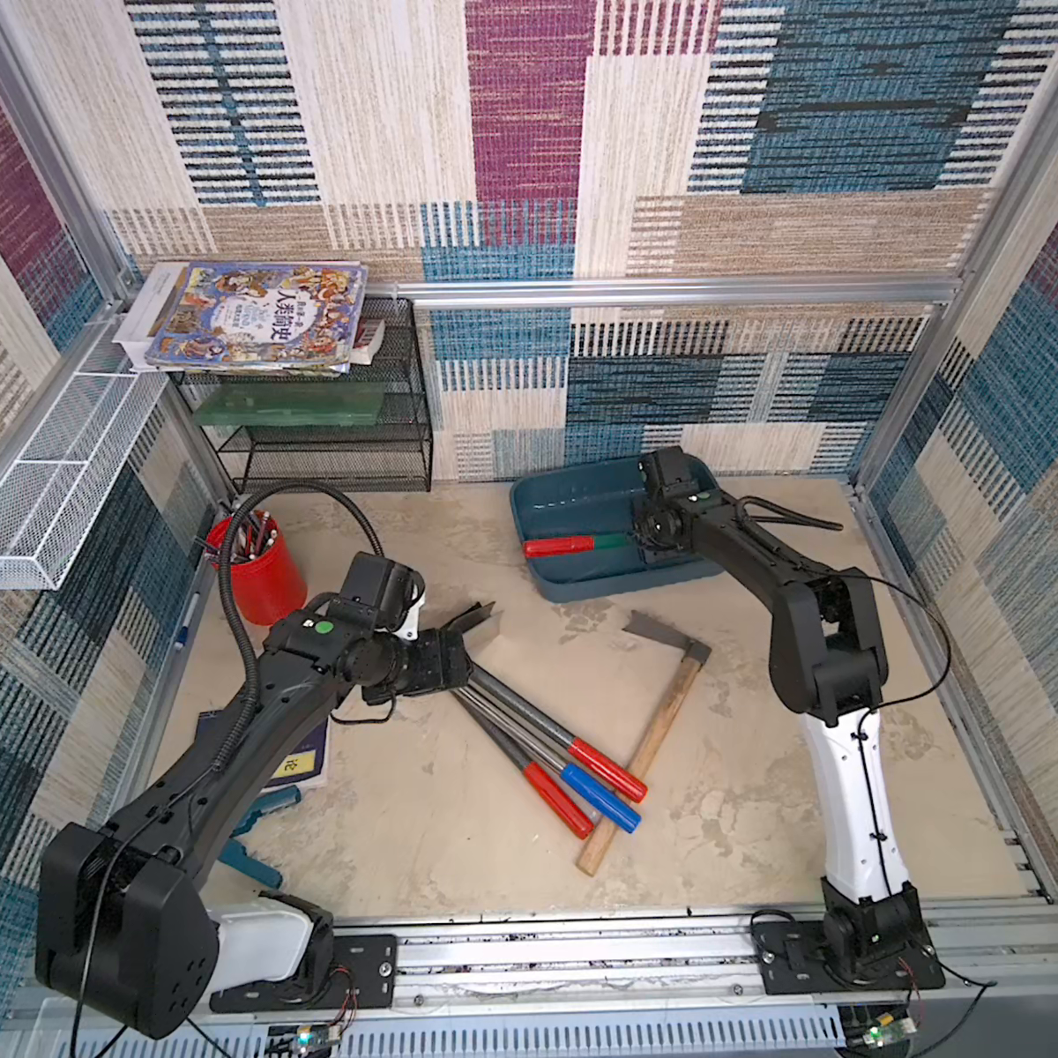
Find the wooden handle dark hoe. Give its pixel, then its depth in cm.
(696, 653), 98.5 cm
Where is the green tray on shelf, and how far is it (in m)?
(227, 403), 1.010 m
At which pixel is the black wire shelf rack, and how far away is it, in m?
(264, 459), 1.211 m
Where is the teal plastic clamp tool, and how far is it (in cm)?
(234, 853), 82.0 cm
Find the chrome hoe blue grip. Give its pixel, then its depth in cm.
(600, 797), 82.4 cm
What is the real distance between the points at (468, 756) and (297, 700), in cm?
43.8
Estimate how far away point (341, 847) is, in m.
0.843
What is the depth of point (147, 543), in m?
1.029
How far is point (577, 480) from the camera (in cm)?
118.8
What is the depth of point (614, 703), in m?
0.968
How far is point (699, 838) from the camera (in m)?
0.845
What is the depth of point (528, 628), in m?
1.046
